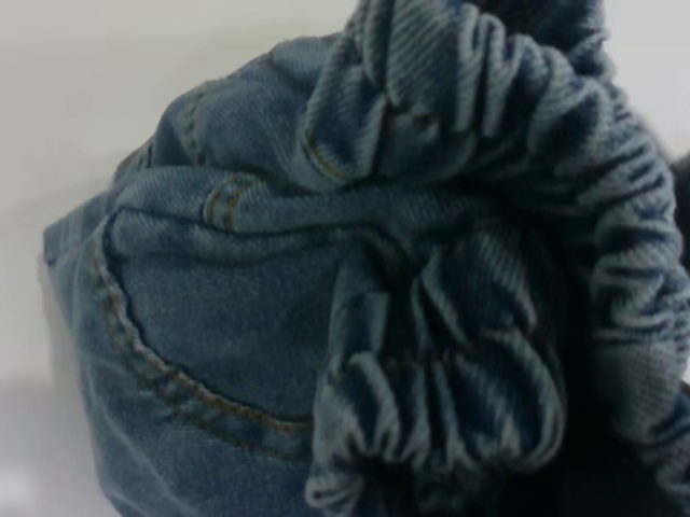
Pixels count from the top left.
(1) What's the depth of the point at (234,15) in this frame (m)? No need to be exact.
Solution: 0.39 metres
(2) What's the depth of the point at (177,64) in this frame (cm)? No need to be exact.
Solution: 37 centimetres
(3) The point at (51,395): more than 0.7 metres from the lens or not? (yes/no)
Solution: no
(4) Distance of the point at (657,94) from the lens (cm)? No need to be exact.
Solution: 53 centimetres
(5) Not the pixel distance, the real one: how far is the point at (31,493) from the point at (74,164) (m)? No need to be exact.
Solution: 0.16 metres
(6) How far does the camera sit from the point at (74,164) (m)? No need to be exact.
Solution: 0.33 metres
